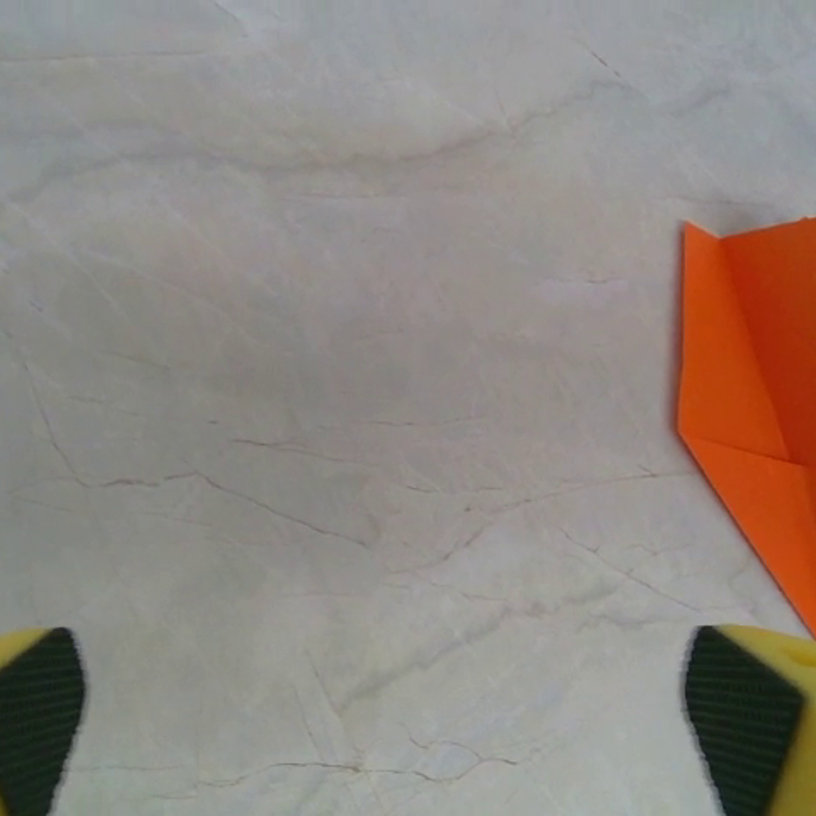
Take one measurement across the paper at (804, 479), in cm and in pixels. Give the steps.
True size ≈ 15.4 cm
Edge pixels: (804, 220), (804, 623)
Apparent size = 623 − 220 = 403 px
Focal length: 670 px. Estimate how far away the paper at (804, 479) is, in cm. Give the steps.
Distance from the camera = focal length × true size / apparent size = 670 × 15.4 / 403 = 25.6 cm
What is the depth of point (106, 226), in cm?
23.0
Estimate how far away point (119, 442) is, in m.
0.212
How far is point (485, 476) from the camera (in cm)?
23.7
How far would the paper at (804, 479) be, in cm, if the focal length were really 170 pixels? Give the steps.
Distance from the camera = focal length × true size / apparent size = 170 × 15.4 / 403 = 6.5 cm
